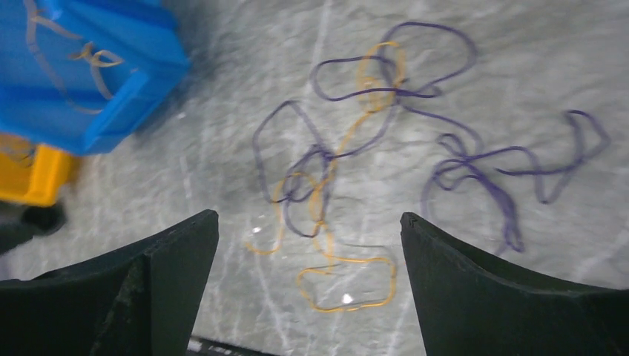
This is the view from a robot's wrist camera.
Q: Judging from the image, how far is point <1, 159> from point <204, 337> (cm)?
A: 35.9 centimetres
Q: Between point <76, 202> and point <428, 277>, what's closest to the camera?
A: Point <428, 277>
Q: Measure how far point <76, 202> and point <545, 197> are from each other. Give it in cm.
A: 54.9 centimetres
Q: How far from the camera would you say point <518, 81> is (cm)?
A: 20.1 centimetres
Q: Could you work out the distance between point <518, 81> and point <428, 277> (cm)?
A: 15.9 centimetres
Q: In this picture, how far from the camera is point <204, 337> (cm)?
A: 37.6 centimetres
Q: Tell me how far into the scene point <545, 197> sits, measured from the camera. Give it in cm.
A: 20.5 centimetres
Q: I want to know how far point <1, 159> is from the camera. Give it in cm.
A: 42.2 centimetres
